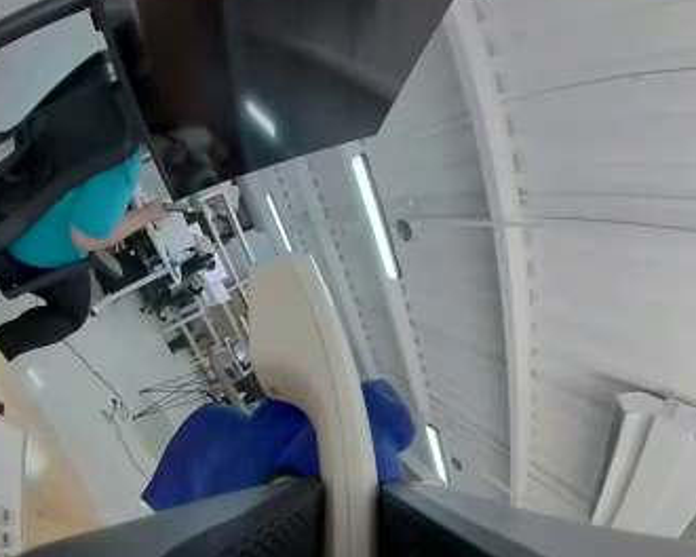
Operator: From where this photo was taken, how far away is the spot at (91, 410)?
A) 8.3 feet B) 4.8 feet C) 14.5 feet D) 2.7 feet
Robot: B)
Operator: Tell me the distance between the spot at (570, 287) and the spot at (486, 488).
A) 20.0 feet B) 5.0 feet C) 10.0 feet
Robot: C)
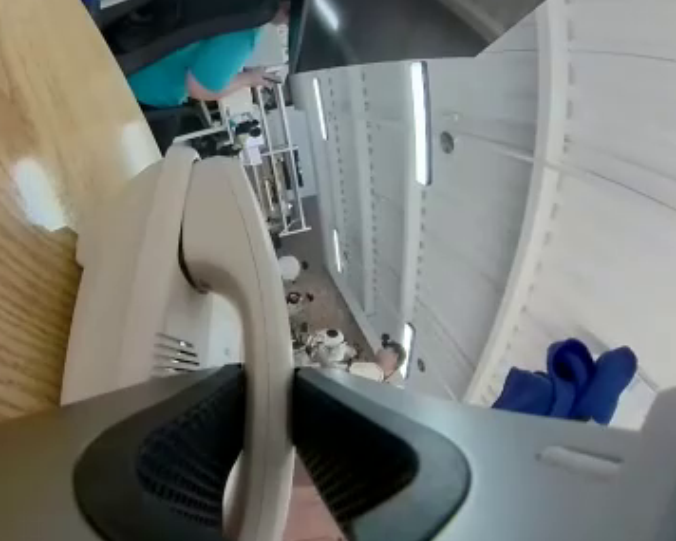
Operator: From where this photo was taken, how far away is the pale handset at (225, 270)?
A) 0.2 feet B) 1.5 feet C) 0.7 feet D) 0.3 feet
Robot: D)
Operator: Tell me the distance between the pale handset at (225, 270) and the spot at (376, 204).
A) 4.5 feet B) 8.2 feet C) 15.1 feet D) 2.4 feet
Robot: C)
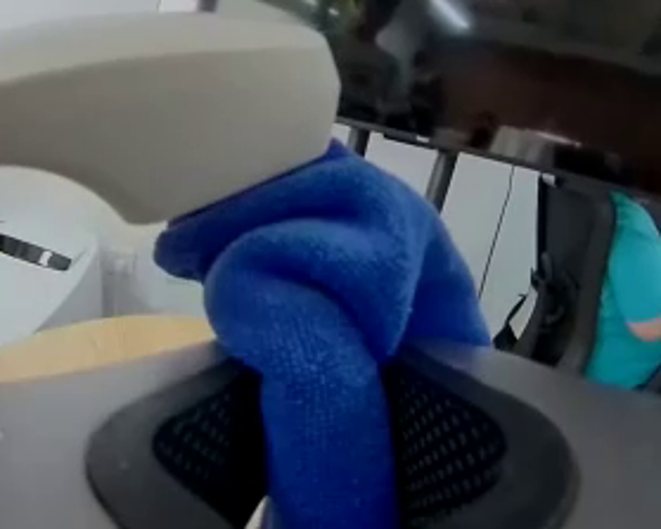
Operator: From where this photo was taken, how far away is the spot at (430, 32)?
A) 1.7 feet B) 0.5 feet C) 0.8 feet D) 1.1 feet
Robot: A)
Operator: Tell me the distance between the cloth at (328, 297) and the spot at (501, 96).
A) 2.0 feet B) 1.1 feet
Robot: A)
